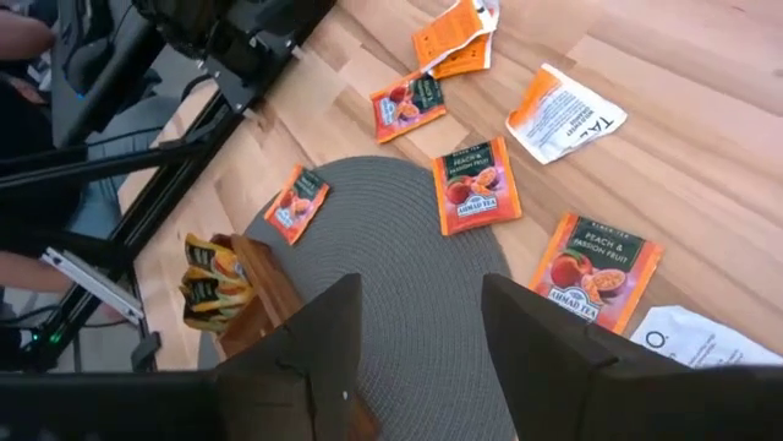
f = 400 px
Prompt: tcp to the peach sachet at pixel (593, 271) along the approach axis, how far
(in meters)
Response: 0.143 m

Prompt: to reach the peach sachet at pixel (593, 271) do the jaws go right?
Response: yes

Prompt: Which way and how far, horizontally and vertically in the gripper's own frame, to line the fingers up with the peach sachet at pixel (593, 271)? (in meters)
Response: right: 0.129 m, then down: 0.069 m

